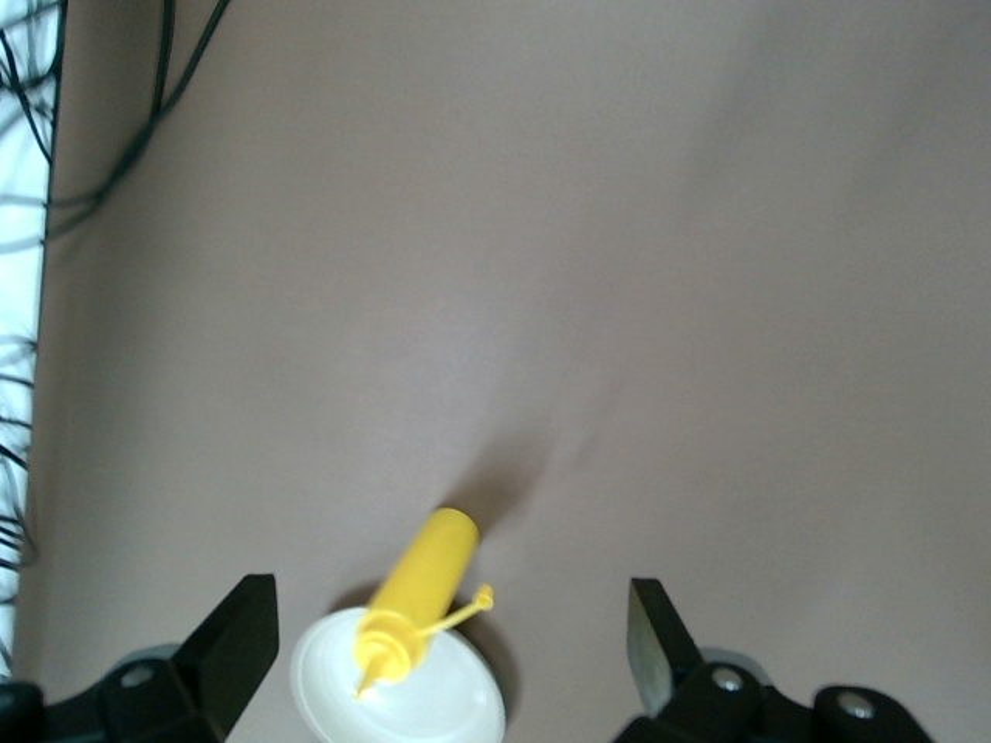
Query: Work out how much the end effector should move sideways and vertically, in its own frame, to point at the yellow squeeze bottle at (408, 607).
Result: left 4.6 centimetres and down 11.5 centimetres
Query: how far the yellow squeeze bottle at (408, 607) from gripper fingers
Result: 24.3 centimetres
